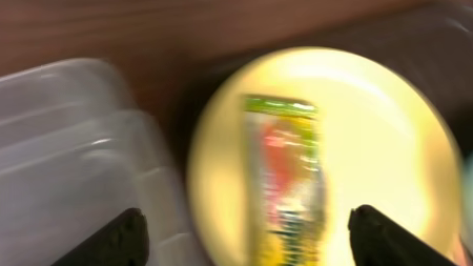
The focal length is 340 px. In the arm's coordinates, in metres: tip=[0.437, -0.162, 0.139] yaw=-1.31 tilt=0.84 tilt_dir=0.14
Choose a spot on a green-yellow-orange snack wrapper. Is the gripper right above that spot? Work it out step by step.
Green-yellow-orange snack wrapper: pixel (286, 171)
Going straight down, the gripper lands at: (216, 231)
Gap right in the image ≈ 0.047 m
Gap up in the image ≈ 0.039 m
Image right, in the arm's axes = (cos(yaw), sin(yaw)) = (cos(-1.31), sin(-1.31)) = (0.258, -0.966)
Image up, in the arm's axes = (-sin(yaw), cos(yaw)) = (0.966, 0.258)
Move = gap right · image right + gap up · image up = 0.047 · (0.258, -0.966) + 0.039 · (0.966, 0.258) = (0.050, -0.035) m
Target = tip + move = (0.437, -0.162) + (0.050, -0.035) = (0.487, -0.197) m
Distance to move = √(0.050² + (-0.035)²) = 0.061 m
Lined up (within 0.02 m)? 0.061 ≥ 0.02, so no
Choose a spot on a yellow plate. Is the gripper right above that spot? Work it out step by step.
Yellow plate: pixel (388, 154)
Going straight down, the gripper lands at: (216, 231)
Gap right in the image ≈ 0.129 m
Gap up in the image ≈ 0.056 m
Image right, in the arm's axes = (cos(yaw), sin(yaw)) = (cos(-1.31), sin(-1.31)) = (0.258, -0.966)
Image up, in the arm's axes = (-sin(yaw), cos(yaw)) = (0.966, 0.258)
Move = gap right · image right + gap up · image up = 0.129 · (0.258, -0.966) + 0.056 · (0.966, 0.258) = (0.087, -0.110) m
Target = tip + move = (0.437, -0.162) + (0.087, -0.110) = (0.524, -0.272) m
Distance to move = √(0.087² + (-0.110)²) = 0.140 m
Lined up (within 0.02 m)? 0.140 ≥ 0.02, so no
